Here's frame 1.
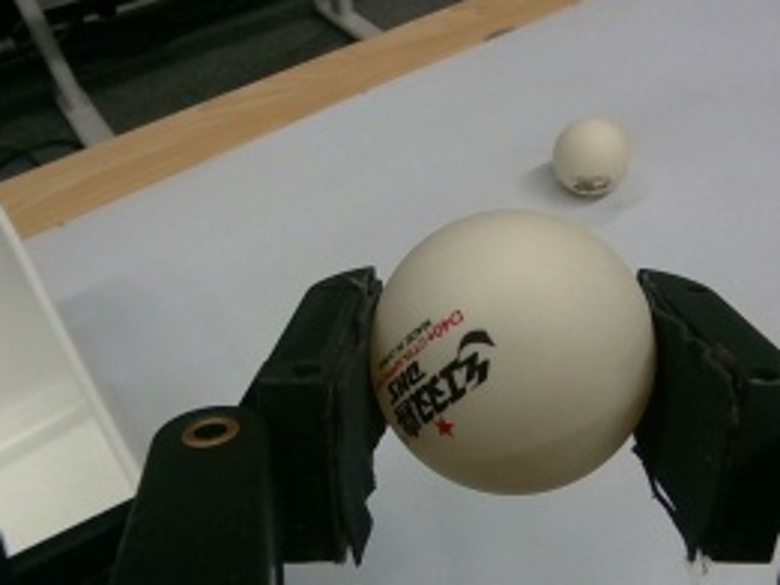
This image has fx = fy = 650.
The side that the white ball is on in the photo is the right.
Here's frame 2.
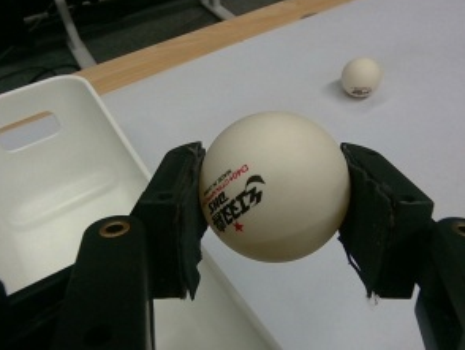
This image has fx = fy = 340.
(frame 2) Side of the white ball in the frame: right.
